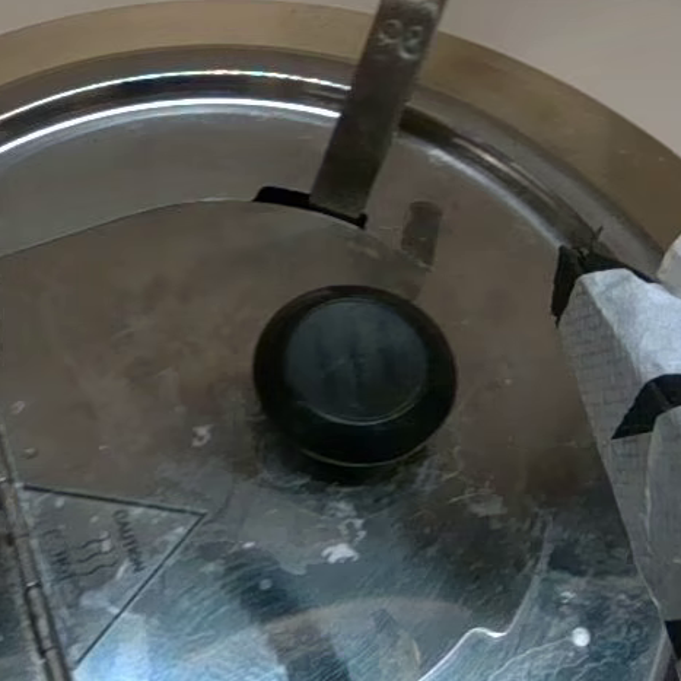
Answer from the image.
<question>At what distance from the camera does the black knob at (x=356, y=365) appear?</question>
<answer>198 mm</answer>
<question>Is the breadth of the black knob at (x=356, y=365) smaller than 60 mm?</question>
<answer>yes</answer>
